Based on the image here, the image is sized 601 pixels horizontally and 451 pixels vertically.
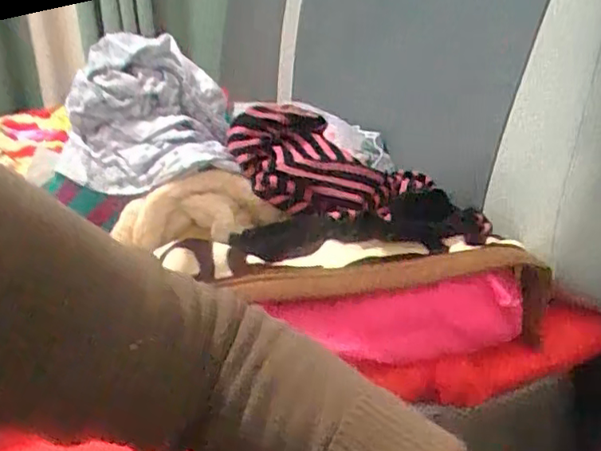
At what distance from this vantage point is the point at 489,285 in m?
0.464

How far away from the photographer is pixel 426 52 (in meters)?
0.569

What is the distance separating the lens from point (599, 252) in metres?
0.805

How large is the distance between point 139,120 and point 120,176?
2.54 inches

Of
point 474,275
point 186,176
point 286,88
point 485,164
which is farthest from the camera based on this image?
point 286,88

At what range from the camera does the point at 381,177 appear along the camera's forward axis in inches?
24.54

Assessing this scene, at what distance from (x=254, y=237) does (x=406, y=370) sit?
0.636ft

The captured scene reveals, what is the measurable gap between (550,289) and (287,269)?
0.210m

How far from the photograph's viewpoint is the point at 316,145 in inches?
24.62

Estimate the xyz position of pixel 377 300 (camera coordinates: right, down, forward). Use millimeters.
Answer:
(60, 58, 473)

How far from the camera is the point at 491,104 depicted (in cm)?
62.8

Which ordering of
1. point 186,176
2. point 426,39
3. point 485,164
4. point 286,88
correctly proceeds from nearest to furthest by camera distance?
1. point 426,39
2. point 186,176
3. point 485,164
4. point 286,88

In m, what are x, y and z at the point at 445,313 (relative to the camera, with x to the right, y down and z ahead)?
(0.112, 0.068, 0.468)

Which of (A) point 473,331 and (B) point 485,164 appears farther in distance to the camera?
(B) point 485,164

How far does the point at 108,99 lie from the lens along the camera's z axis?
0.653m

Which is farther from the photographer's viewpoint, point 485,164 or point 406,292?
point 485,164

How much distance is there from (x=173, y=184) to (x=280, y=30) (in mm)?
813

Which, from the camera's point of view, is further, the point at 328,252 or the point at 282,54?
the point at 282,54

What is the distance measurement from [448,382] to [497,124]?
328 mm

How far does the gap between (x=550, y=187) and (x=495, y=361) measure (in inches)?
12.81

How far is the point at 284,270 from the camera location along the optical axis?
0.488 metres

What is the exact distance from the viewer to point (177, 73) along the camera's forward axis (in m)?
0.687

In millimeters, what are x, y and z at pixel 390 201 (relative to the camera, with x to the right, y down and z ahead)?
(91, -24, 619)
